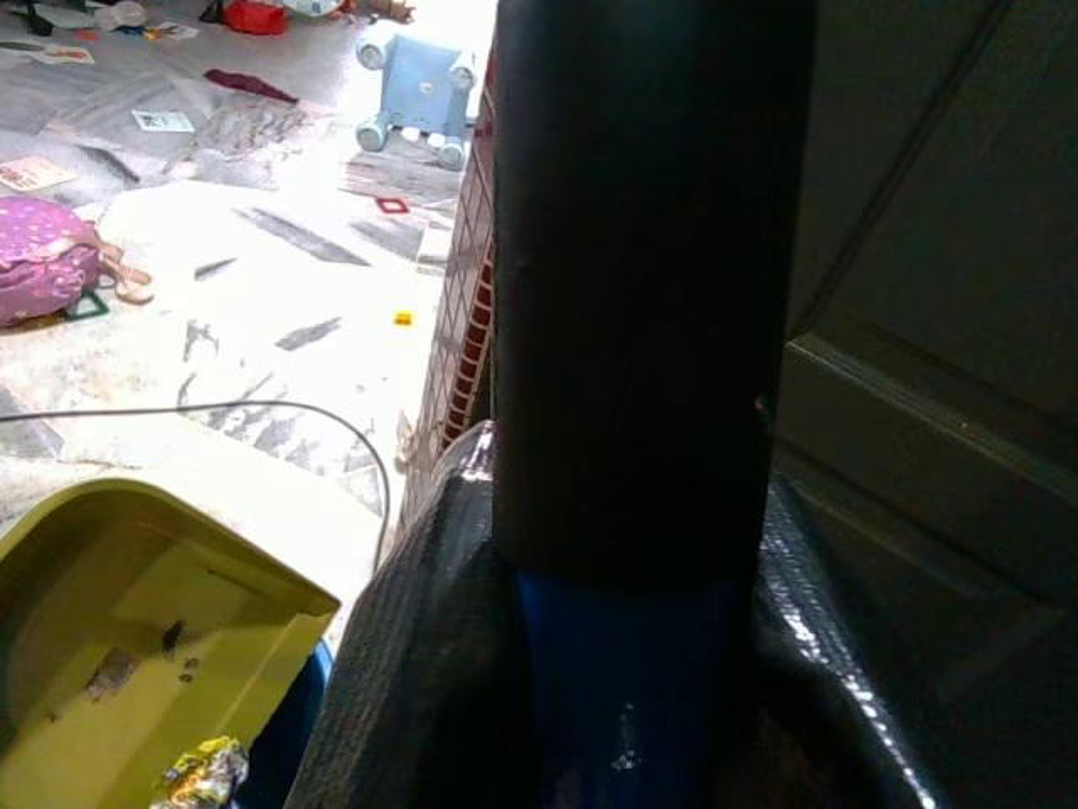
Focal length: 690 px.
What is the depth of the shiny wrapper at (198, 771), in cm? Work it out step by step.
Real span ≈ 6.0 cm
Endpoints: (164, 771), (246, 771)
Apparent span = 246 - 164 = 82 px
Distance = focal length · real span / apparent span = 690 · 6.0 / 82 = 50.5 cm
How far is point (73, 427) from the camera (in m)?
1.017
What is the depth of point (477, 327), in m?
0.547
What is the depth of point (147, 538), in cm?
55.9
